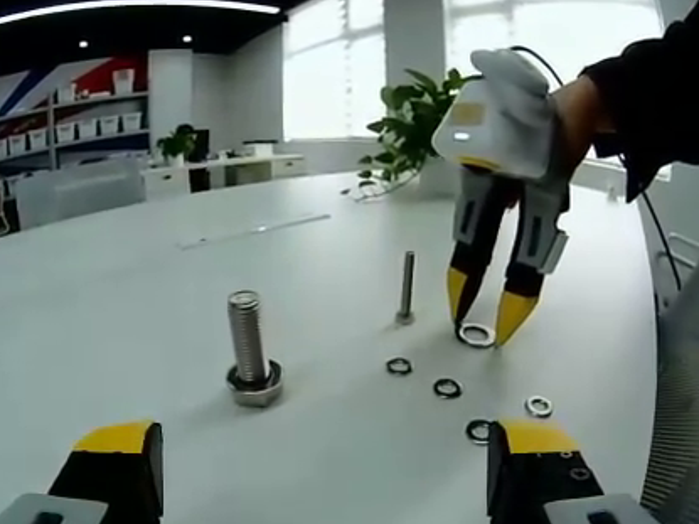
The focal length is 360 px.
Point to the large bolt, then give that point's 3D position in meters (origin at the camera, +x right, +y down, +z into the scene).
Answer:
(248, 346), at (-0.056, 0.047, 0.188)

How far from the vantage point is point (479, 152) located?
0.185 meters

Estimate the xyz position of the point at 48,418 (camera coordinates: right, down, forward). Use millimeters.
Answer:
(-191, 101, 150)

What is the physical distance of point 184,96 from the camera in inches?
196.88

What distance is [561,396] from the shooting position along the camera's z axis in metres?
0.196

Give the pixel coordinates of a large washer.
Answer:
(475, 336)

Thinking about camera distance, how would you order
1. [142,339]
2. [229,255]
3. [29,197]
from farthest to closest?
1. [29,197]
2. [229,255]
3. [142,339]

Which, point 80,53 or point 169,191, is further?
point 80,53

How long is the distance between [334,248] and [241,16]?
5515mm

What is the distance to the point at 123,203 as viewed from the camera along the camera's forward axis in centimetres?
97.1

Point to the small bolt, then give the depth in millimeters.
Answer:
(405,285), 288 millimeters

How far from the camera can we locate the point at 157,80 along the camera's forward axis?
462.6 centimetres

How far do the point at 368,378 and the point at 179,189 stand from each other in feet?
9.693

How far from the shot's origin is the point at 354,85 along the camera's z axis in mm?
3360

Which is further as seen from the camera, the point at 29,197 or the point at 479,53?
the point at 29,197

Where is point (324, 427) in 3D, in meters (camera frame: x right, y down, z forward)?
(-0.012, 0.091, 0.182)

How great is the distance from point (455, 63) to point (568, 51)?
0.944 m

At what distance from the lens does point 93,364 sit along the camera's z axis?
0.213 m

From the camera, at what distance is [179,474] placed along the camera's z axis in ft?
0.455

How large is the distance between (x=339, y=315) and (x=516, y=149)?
20.1cm
